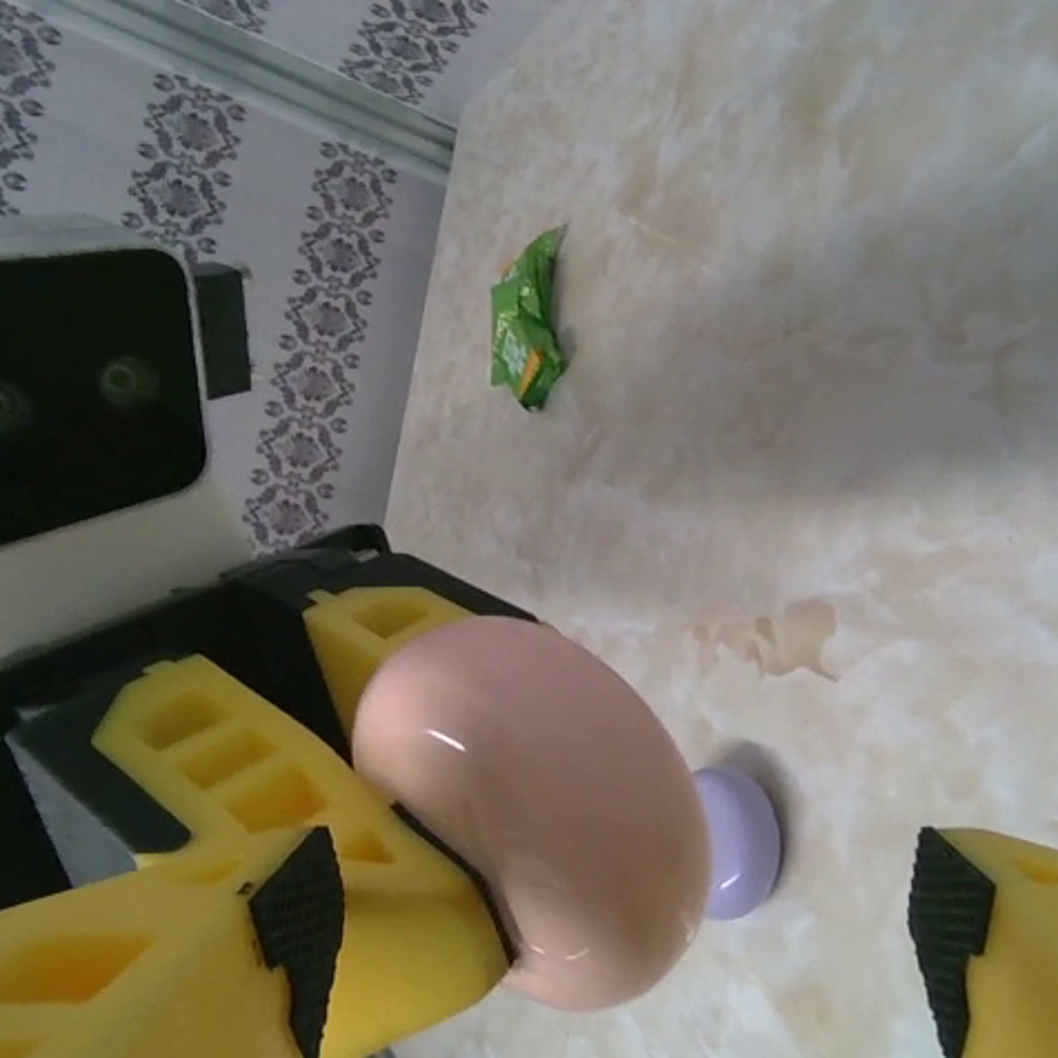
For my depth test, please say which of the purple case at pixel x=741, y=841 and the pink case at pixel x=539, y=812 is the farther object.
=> The purple case
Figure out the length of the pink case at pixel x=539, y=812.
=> 0.046 meters
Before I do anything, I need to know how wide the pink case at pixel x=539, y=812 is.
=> 0.026 meters
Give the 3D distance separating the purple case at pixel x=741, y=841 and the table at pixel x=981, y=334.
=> 0.171 meters
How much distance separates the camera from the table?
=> 0.256 meters
